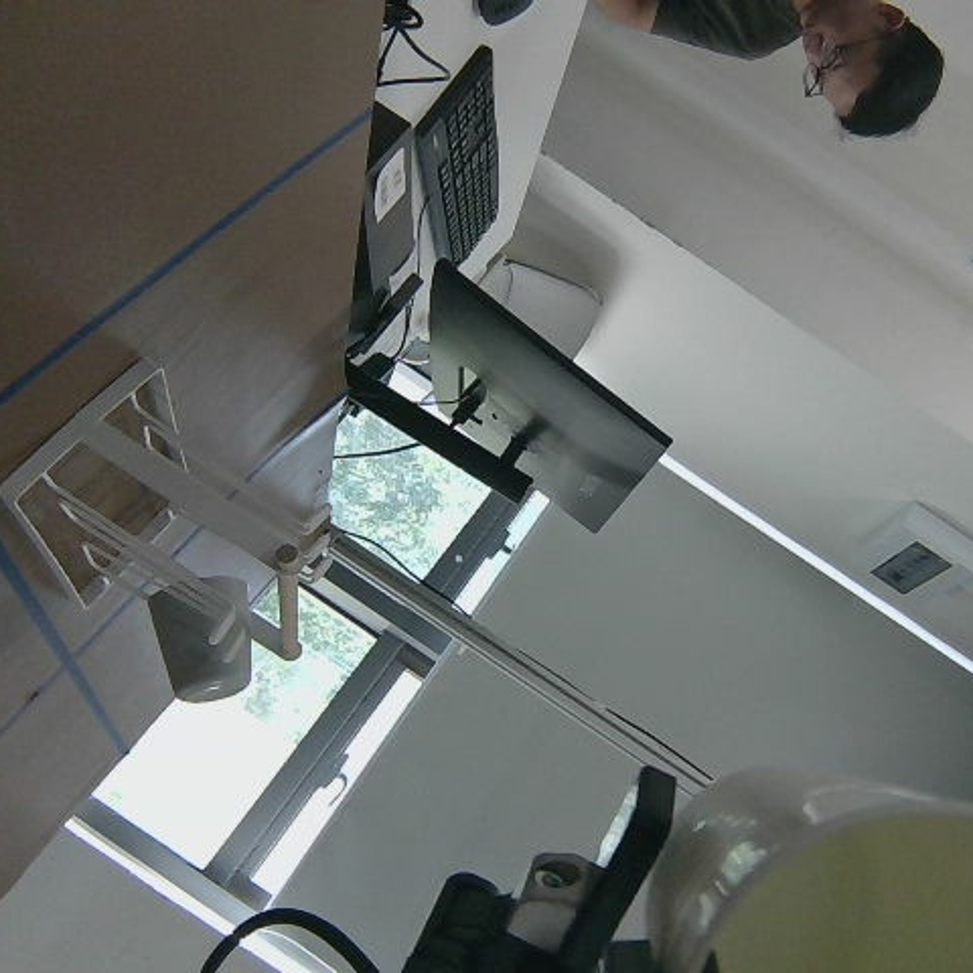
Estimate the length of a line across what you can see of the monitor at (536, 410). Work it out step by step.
Real size ≈ 31.5 cm
Endpoints: (427, 324), (632, 487)
Apparent size = √((632 - 427)² + (487 - 324)²) = 262 px
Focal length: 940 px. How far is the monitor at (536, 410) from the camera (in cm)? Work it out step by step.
Depth = focal length · real size / apparent size = 940 · 31.5 / 262 = 113.0 cm
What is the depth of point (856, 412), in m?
2.42
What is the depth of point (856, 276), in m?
2.39
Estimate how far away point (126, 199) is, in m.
0.53
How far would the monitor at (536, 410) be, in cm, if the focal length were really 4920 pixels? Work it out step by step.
Depth = focal length · real size / apparent size = 4920 · 31.5 / 262 = 591.5 cm
